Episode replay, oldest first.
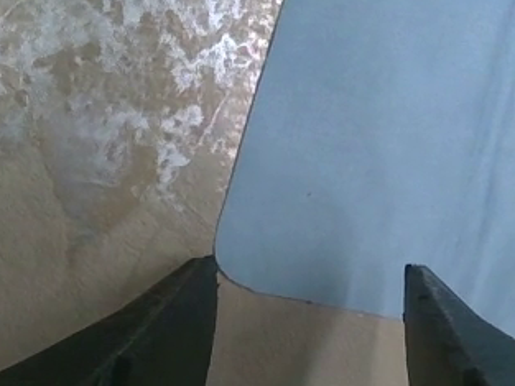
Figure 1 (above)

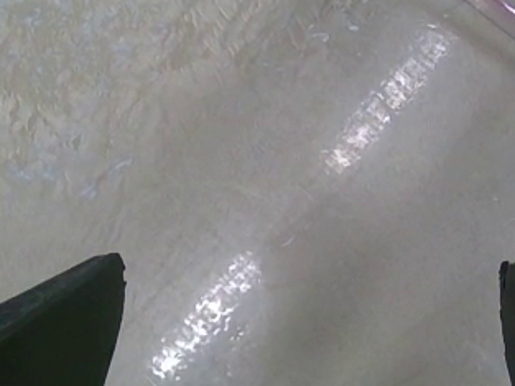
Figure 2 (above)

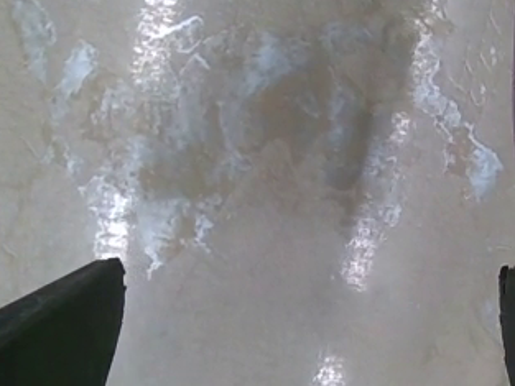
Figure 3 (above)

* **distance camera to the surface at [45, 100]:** 10.0 inches
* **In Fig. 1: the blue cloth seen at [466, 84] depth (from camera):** 6.9 inches
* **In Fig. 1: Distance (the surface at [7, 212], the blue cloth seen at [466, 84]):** 4.7 inches
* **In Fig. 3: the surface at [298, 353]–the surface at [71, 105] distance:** 5.4 inches
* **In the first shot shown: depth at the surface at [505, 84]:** 7.1 inches
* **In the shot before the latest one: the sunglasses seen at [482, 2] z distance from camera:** 9.7 inches
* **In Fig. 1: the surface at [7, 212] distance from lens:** 5.6 inches
